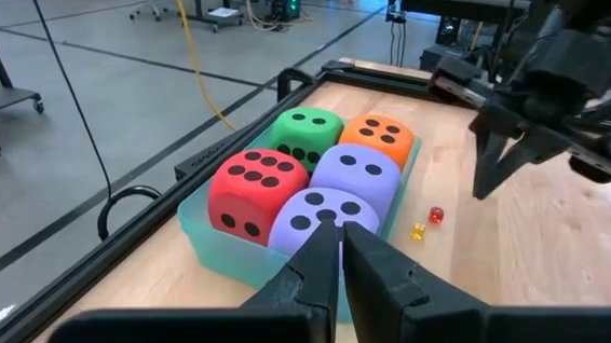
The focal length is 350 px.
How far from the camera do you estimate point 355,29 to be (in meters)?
4.269

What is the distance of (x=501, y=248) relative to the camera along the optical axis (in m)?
0.376

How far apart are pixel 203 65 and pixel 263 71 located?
1.899ft

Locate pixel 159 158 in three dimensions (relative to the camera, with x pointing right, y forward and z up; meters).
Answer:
(-0.821, 1.962, 0.076)

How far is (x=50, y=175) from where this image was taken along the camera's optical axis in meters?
1.816

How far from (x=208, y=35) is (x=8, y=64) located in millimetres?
1871

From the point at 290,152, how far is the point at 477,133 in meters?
0.219

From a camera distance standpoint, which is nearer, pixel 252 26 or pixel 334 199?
pixel 334 199

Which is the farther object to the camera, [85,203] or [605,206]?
[85,203]

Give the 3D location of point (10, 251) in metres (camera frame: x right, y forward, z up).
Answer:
(-1.193, 1.403, -0.325)

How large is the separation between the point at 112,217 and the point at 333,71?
108.7 centimetres

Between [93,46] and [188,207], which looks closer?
[188,207]

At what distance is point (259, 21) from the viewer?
4.326 m

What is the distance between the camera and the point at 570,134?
28.7 centimetres

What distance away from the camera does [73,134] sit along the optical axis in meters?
2.154

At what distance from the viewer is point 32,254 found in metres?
1.396

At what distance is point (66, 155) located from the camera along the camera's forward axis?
1.958 meters

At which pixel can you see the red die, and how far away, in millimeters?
[250, 184], 312 millimeters
